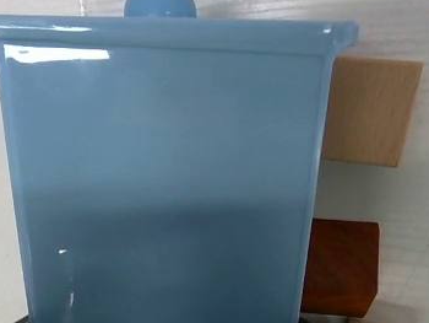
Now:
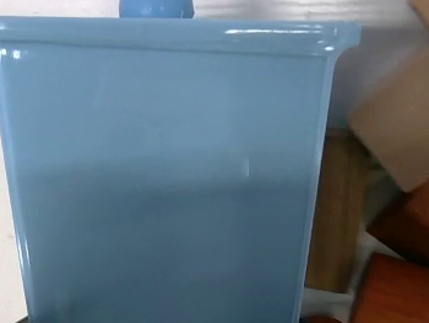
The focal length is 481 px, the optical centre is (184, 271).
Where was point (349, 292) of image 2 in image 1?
out of view
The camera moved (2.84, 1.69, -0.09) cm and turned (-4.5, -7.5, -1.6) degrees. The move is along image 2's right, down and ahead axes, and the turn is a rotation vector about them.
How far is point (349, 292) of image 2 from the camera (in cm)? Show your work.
Same point in image 1: out of view, so can't triangulate
Estimated depth: about 19.7 cm
